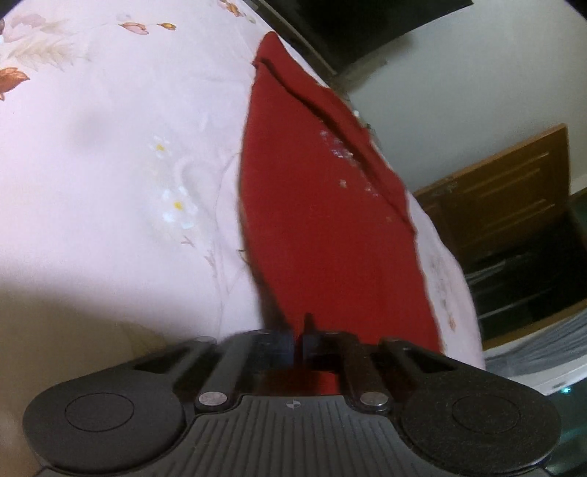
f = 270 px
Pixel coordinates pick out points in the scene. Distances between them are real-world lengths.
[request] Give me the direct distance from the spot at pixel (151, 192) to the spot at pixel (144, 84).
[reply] 6.9 centimetres.
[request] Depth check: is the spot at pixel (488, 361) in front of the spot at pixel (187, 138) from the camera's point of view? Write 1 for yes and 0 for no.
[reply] 0
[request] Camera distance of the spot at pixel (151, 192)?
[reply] 10.4 centimetres.
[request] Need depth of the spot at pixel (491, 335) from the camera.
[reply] 279.2 centimetres.
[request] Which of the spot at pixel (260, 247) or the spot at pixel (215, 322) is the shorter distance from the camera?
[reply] The spot at pixel (215, 322).
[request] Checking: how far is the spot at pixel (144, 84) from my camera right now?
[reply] 11.2 centimetres.
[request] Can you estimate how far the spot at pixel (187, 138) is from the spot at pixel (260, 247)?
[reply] 7.1 centimetres.
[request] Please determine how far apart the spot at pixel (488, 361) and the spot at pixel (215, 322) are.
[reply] 203.4 centimetres.
